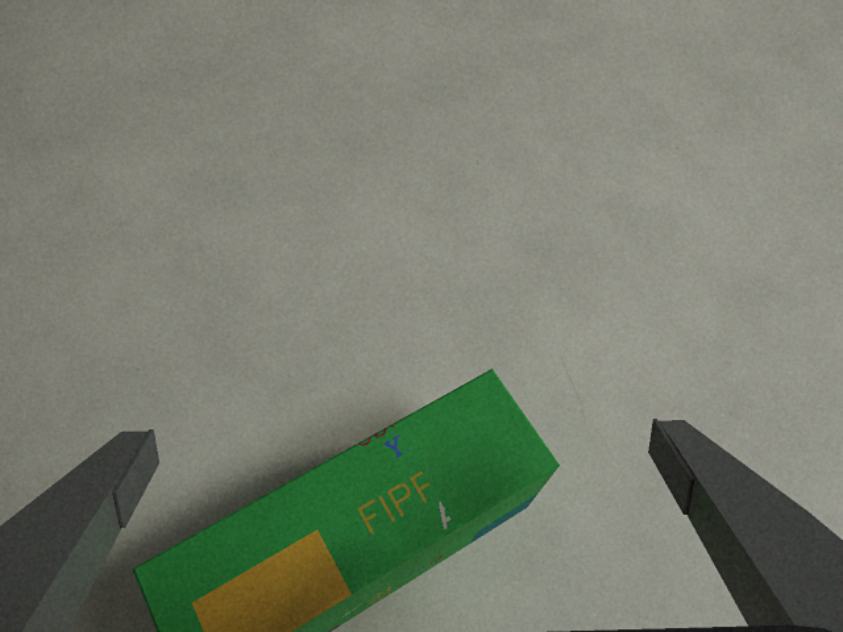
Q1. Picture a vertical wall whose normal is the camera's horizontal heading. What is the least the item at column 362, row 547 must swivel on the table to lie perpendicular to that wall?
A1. 54 deg

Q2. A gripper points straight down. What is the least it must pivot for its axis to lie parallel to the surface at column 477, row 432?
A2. 90 deg

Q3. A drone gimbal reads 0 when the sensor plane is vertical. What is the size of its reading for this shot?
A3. 62 deg

